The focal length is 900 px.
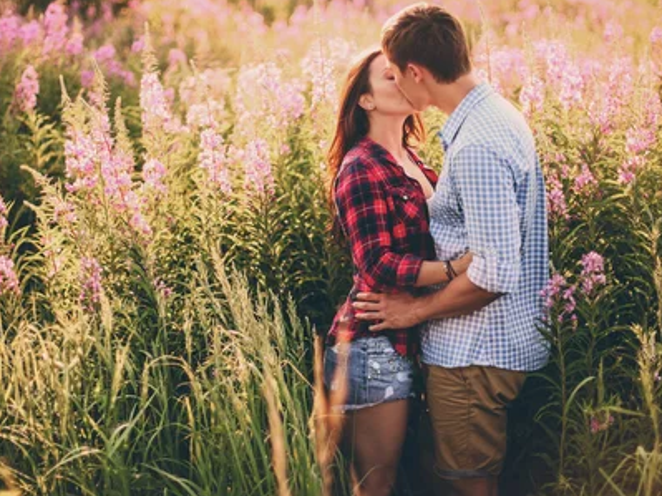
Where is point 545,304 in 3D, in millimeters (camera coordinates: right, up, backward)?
(913, -241, -3887)

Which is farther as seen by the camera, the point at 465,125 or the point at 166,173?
the point at 166,173

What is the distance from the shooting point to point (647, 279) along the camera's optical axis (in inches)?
170

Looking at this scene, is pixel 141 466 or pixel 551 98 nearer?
pixel 141 466

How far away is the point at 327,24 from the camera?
12.6m

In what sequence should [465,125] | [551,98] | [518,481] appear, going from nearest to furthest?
[465,125], [518,481], [551,98]

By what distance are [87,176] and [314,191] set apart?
1.31 meters

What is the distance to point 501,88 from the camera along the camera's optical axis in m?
7.13

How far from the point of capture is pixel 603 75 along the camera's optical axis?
20.9 feet

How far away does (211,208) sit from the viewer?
5061mm

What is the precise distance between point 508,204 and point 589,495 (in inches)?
51.2

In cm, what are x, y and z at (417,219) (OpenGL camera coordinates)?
(37, 12, -387)

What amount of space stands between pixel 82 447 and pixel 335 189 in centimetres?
148

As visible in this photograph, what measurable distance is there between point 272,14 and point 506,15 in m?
5.95

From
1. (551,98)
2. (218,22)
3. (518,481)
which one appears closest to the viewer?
(518,481)

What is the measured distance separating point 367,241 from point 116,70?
6.47m

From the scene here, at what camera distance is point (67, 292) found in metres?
4.73

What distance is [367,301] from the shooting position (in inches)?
151

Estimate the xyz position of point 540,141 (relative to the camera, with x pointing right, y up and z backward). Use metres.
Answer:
(1.03, 0.53, -4.51)

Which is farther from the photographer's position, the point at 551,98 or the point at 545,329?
the point at 551,98

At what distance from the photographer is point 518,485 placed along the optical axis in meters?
4.50

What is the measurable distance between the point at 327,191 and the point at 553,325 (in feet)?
4.50

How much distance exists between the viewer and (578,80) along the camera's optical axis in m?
5.48
